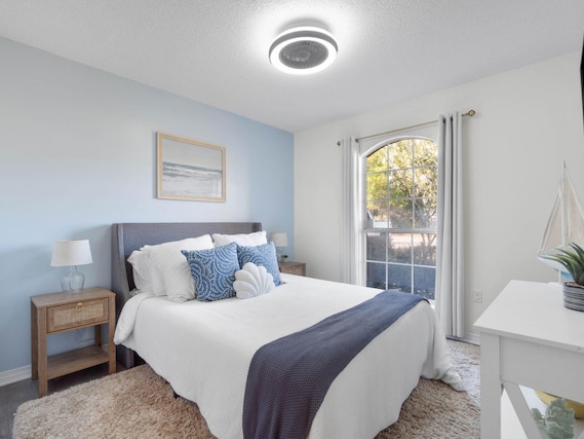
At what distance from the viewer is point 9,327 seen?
2.16 meters

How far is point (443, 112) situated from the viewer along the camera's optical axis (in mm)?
3141

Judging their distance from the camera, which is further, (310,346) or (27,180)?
(27,180)

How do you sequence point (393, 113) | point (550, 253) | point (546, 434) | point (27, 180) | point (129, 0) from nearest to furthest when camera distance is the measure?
point (546, 434), point (550, 253), point (129, 0), point (27, 180), point (393, 113)

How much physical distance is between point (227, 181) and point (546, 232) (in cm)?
295

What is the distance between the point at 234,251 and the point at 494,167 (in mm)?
2487

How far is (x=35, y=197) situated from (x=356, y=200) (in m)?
3.16

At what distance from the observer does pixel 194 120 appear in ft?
10.8

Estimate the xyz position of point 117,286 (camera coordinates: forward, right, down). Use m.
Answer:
(2.56, -1.50, 0.57)

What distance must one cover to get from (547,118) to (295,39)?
2.20 m

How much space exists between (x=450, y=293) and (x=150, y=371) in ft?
9.05

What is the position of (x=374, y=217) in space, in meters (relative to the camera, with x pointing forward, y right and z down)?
(3.78, 1.01, -0.03)

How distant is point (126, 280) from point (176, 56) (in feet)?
6.16

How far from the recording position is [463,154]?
302 cm

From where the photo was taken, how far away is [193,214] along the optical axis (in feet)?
10.8

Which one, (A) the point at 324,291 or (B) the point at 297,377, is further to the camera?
(A) the point at 324,291

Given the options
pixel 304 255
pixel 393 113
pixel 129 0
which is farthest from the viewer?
pixel 304 255

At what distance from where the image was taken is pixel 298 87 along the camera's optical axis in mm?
3007

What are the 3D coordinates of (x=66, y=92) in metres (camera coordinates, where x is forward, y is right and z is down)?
(2.43, -1.85, -1.04)

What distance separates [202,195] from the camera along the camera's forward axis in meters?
3.35

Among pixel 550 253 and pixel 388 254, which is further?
pixel 388 254

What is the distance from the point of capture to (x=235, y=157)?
12.2ft

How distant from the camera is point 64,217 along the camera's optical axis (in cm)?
241
